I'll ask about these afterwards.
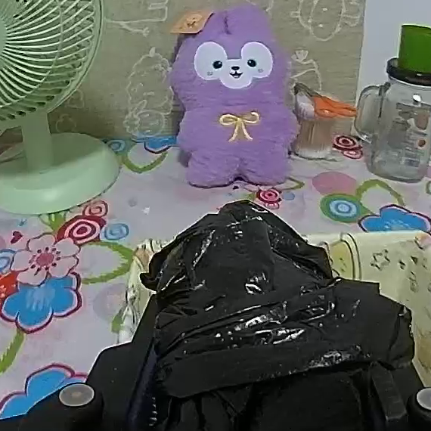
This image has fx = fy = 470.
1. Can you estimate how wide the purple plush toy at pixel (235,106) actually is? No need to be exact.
138 mm
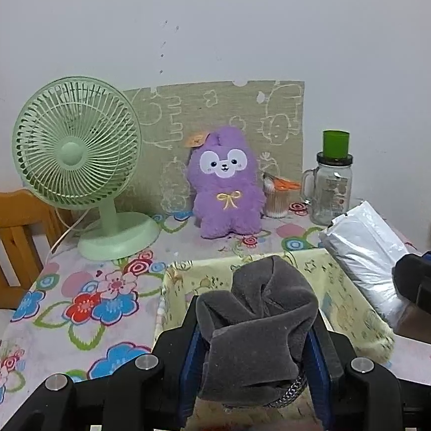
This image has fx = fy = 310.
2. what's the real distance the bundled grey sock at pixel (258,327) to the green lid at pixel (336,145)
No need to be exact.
507 mm
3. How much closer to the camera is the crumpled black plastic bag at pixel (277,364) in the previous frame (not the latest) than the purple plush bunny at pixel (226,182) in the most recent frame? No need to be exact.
471 mm
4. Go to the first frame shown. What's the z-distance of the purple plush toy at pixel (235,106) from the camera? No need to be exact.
505 mm
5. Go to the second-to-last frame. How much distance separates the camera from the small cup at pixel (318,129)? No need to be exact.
578 mm
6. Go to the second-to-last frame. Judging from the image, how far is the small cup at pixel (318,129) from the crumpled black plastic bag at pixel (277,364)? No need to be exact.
510 mm
